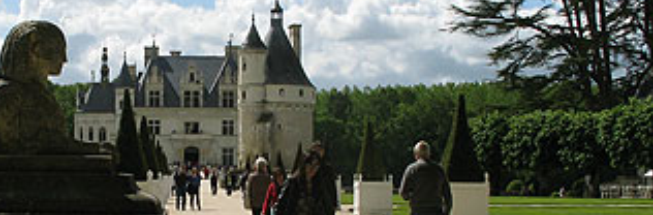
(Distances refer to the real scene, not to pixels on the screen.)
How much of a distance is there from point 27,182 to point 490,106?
46.5 metres

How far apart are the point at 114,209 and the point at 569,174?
4904 centimetres

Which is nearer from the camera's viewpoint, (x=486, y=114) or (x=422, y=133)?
(x=486, y=114)

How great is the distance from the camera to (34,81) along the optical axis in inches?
192

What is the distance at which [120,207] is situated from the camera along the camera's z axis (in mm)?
4472

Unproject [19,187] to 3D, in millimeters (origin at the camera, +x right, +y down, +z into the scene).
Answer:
(-1385, 358, 4516)

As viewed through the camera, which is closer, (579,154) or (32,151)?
(32,151)

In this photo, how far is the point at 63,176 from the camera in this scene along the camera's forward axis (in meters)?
4.60

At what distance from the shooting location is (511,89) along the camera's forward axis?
45.5 m

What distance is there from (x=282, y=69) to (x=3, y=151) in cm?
7571

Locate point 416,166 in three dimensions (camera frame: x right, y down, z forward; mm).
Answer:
(845, 566, 10017)

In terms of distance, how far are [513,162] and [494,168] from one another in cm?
157

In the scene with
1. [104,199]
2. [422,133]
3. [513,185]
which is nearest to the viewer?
[104,199]

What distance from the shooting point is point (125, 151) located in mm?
23896

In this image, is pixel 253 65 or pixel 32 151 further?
pixel 253 65

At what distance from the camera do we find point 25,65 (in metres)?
4.89

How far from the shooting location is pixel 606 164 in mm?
44050

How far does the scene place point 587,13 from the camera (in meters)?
44.4

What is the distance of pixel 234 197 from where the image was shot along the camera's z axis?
40952mm

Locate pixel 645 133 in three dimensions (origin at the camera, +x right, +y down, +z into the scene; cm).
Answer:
(1192, 102, 4088)

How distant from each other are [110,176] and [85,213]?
27 centimetres

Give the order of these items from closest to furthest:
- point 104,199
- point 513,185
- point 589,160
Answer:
point 104,199, point 589,160, point 513,185

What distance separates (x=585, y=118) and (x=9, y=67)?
40.5 meters
